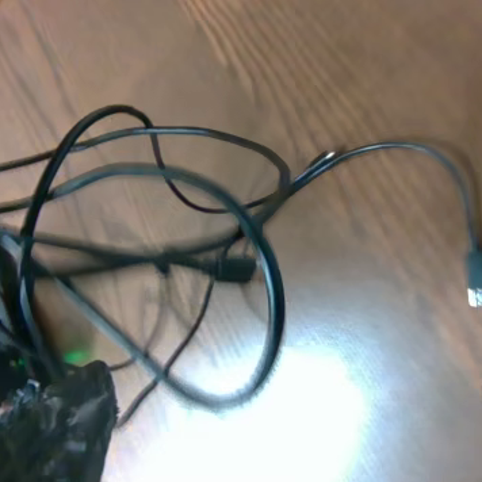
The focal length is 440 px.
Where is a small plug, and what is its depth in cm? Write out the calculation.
Pixel: (479, 268)
Opposite edges: (479, 247), (479, 306)
Size in the image = 306 - 247 = 59 px
Physical size ≈ 4.3 cm
Depth = focal length * physical size / size in the image = 440 * 4.3 / 59 = 32.1 cm
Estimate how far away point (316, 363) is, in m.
0.364
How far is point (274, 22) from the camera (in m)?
0.437
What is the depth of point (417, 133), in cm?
35.4
